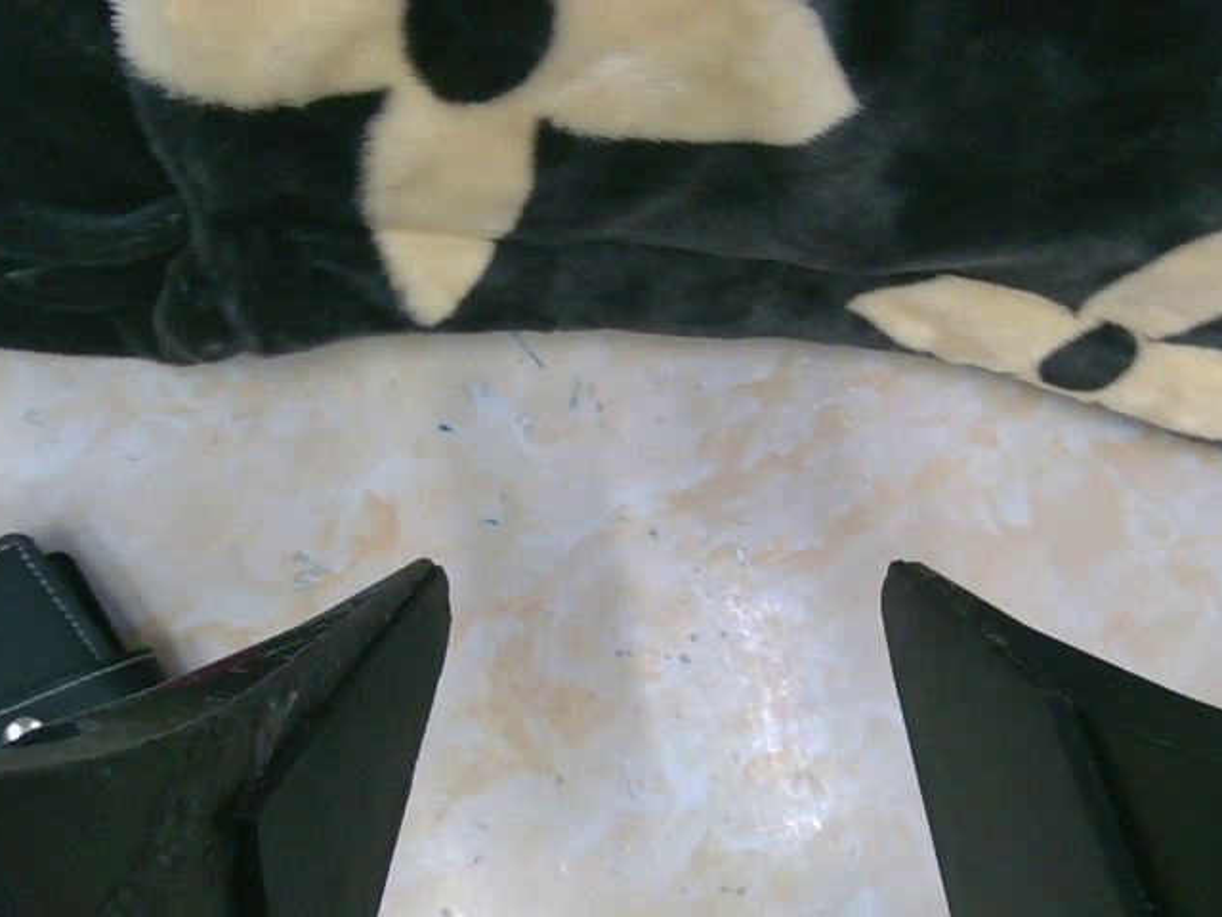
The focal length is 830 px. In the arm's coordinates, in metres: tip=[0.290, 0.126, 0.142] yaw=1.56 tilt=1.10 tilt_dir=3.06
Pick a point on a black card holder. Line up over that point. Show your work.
Black card holder: at (8, 658)
Spot straight below the gripper: (621, 610)
Offset right in the image ≈ -0.171 m
Offset up in the image ≈ -0.017 m
Image right, in the arm's axes = (cos(yaw), sin(yaw)) = (cos(1.56), sin(1.56)) = (0.011, 1.000)
Image up, in the arm's axes = (-sin(yaw), cos(yaw)) = (-1.000, 0.011)
Move = offset right × image right + offset up × image up = -0.171 × (0.011, 1.000) + (-0.017) × (-1.000, 0.011) = (0.015, -0.171) m
Goal = tip + move = (0.290, 0.126) + (0.015, -0.171) = (0.305, -0.045) m
Length of the move = √(0.015² + (-0.171)²) = 0.172 m
Lined up to begin with (within 0.02 m)? 0.172 ≥ 0.02, so no
